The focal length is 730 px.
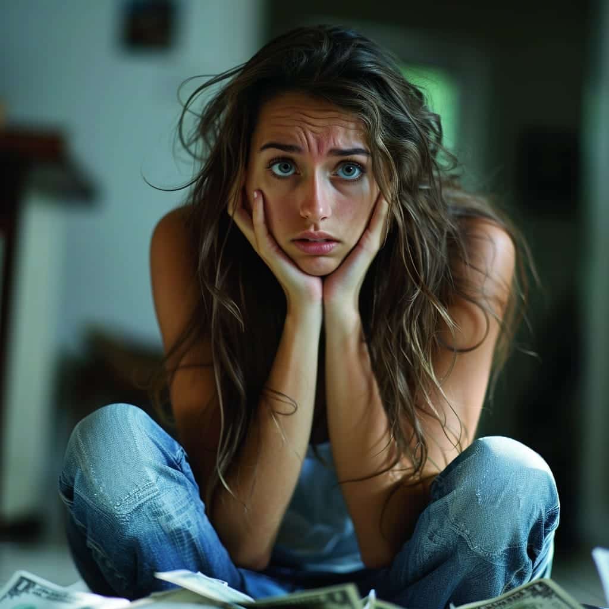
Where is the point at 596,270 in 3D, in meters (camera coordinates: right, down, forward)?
(1.04, -0.12, 2.62)

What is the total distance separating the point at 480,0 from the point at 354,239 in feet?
10.1

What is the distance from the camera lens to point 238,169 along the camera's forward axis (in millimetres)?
966

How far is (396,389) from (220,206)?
13.3 inches

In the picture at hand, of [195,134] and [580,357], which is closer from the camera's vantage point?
[195,134]

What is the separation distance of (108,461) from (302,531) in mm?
358

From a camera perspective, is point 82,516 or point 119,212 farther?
point 119,212

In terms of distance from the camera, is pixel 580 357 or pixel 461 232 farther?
pixel 580 357

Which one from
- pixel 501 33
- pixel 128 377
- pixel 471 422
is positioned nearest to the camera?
pixel 471 422

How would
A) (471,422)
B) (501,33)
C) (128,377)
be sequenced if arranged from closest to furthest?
(471,422)
(128,377)
(501,33)

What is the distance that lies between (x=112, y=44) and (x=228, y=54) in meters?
0.47

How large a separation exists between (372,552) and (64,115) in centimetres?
251

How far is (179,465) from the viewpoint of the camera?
2.89 feet

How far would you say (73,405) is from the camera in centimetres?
284

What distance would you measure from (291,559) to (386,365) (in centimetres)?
31

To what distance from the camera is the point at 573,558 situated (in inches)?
90.7

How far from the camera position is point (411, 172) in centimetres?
95

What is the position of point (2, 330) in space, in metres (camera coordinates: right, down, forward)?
(-0.80, 0.07, 1.95)

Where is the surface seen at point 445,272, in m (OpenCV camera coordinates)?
(0.20, -0.04, 1.02)

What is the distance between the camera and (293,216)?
0.93 m

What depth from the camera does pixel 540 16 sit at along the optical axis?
3.54 meters

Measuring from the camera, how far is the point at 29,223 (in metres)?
2.04

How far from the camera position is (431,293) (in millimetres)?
965
